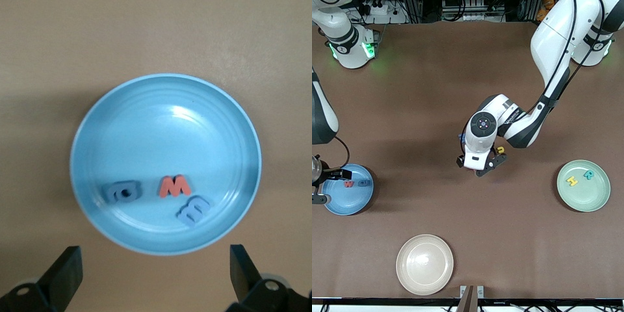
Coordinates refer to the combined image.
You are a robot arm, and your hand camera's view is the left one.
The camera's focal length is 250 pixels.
> Estimate how far from the lens the red letter at <174, 186> is. [millimetres] Roughly is fine.
Depth: 281 millimetres.
> In terms of depth, which comes first from the camera: point <250, 42> or point <93, 228>?
The nearer one is point <250, 42>.
> distance from camera to point <142, 274>? [millimetres] Roughly is fine.
Close to 323 millimetres.
> If I'm looking through this camera, how far away is point <83, 12>? [millimetres] Roughly is fine.
Roughly 247 millimetres from the viewpoint.
> Is point <141, 48> farther from the camera than point <243, 291>? Reply YES or NO.
YES
> How far is point <1, 98> from me, looking through this camera? [millimetres] Roughly is fine.
Somewhere near 269 millimetres.
> I want to know how far point <142, 274> is from point <141, 48>. [millimetres] Roughly is fine.
It's about 271 millimetres.
> Say how far point <243, 291> is from the red letter at <174, 186>. [millimetres] Roughly is fine.
That's roughly 169 millimetres.
